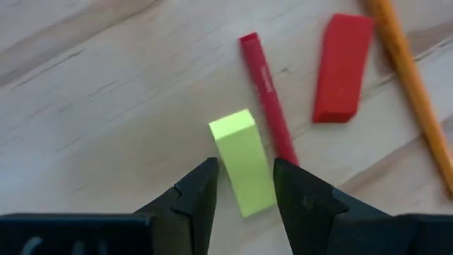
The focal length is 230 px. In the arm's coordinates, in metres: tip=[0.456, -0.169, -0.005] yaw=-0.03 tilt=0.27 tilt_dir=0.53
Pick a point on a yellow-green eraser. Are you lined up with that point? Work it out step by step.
Yellow-green eraser: pixel (241, 157)
Going straight down, the gripper lands at: (249, 169)
Offset right in the image ≈ -0.004 m
Offset up in the image ≈ 0.007 m
Image right, in the arm's axes = (cos(yaw), sin(yaw)) = (cos(-0.03), sin(-0.03)) = (1.000, -0.030)
Image up, in the arm's axes = (-sin(yaw), cos(yaw)) = (0.030, 1.000)
Move = offset right · image right + offset up · image up = -0.004 · (1.000, -0.030) + 0.007 · (0.030, 1.000) = (-0.004, 0.007) m
New position = tip + move = (0.456, -0.169) + (-0.004, 0.007) = (0.452, -0.162) m
Distance to move = √((-0.004)² + 0.007²) = 0.008 m
Lined up (within 0.02 m)? 0.008 < 0.02, so yes
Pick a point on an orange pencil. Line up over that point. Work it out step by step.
Orange pencil: pixel (414, 85)
Going straight down, the gripper lands at: (249, 169)
Offset right in the image ≈ 0.089 m
Offset up in the image ≈ 0.040 m
Image right, in the arm's axes = (cos(yaw), sin(yaw)) = (cos(-0.03), sin(-0.03)) = (1.000, -0.030)
Image up, in the arm's axes = (-sin(yaw), cos(yaw)) = (0.030, 1.000)
Move = offset right · image right + offset up · image up = 0.089 · (1.000, -0.030) + 0.040 · (0.030, 1.000) = (0.090, 0.037) m
New position = tip + move = (0.456, -0.169) + (0.090, 0.037) = (0.546, -0.132) m
Distance to move = √(0.090² + 0.037²) = 0.097 m
Lined up before moving (within 0.02 m)? 0.097 ≥ 0.02, so no
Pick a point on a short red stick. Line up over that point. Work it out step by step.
Short red stick: pixel (268, 106)
Going straight down, the gripper lands at: (249, 169)
Offset right in the image ≈ 0.009 m
Offset up in the image ≈ 0.029 m
Image right, in the arm's axes = (cos(yaw), sin(yaw)) = (cos(-0.03), sin(-0.03)) = (1.000, -0.030)
Image up, in the arm's axes = (-sin(yaw), cos(yaw)) = (0.030, 1.000)
Move = offset right · image right + offset up · image up = 0.009 · (1.000, -0.030) + 0.029 · (0.030, 1.000) = (0.010, 0.029) m
New position = tip + move = (0.456, -0.169) + (0.010, 0.029) = (0.466, -0.140) m
Distance to move = √(0.010² + 0.029²) = 0.031 m
Lined up before moving (within 0.02 m)? 0.031 ≥ 0.02, so no
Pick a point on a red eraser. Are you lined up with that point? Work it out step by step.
Red eraser: pixel (341, 67)
Going straight down, the gripper lands at: (249, 169)
Offset right in the image ≈ 0.045 m
Offset up in the image ≈ 0.047 m
Image right, in the arm's axes = (cos(yaw), sin(yaw)) = (cos(-0.03), sin(-0.03)) = (1.000, -0.030)
Image up, in the arm's axes = (-sin(yaw), cos(yaw)) = (0.030, 1.000)
Move = offset right · image right + offset up · image up = 0.045 · (1.000, -0.030) + 0.047 · (0.030, 1.000) = (0.046, 0.046) m
New position = tip + move = (0.456, -0.169) + (0.046, 0.046) = (0.502, -0.123) m
Distance to move = √(0.046² + 0.046²) = 0.065 m
Lined up (within 0.02 m)? 0.065 ≥ 0.02, so no
